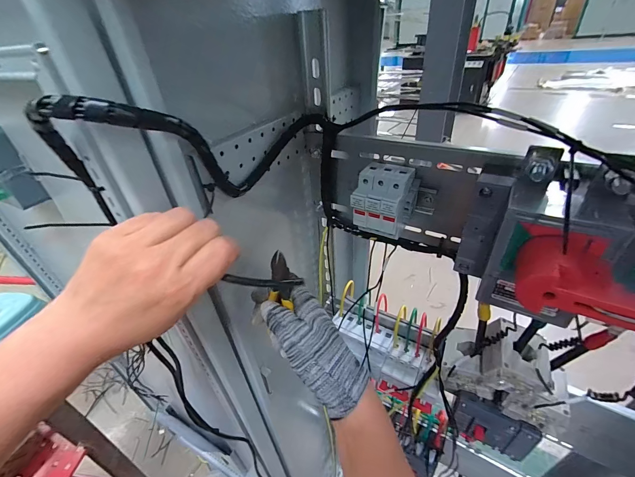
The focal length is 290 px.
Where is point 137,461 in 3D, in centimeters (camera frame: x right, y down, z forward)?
(-73.9, 91.2, 119.3)

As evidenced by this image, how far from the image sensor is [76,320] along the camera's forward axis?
19.5 centimetres

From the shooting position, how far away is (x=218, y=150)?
278 mm

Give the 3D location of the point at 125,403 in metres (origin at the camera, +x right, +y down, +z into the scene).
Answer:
(-0.904, 0.774, 1.369)

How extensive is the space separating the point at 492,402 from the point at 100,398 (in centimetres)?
178.0

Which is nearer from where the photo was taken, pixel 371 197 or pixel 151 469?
pixel 371 197

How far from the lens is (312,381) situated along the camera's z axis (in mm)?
238

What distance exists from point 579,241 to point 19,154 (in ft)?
1.84

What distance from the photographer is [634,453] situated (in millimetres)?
449

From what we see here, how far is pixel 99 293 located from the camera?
0.633ft

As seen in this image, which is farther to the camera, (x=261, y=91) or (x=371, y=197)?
(x=261, y=91)

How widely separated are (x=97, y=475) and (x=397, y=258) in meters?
1.81

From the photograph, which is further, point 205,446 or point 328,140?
point 205,446

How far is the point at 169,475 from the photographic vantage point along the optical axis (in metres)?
1.19

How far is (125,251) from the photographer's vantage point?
18.8 centimetres

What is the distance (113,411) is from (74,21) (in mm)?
1744

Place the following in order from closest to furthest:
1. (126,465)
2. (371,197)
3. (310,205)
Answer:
(371,197) < (310,205) < (126,465)

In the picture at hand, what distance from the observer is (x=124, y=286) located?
19.0 cm

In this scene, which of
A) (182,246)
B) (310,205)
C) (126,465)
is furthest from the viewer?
(126,465)

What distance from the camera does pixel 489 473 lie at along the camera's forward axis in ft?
2.93

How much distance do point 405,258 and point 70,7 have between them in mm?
1935

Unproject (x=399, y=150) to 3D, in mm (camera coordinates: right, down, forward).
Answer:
(96, -104, 343)

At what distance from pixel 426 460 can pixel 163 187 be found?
0.70 metres
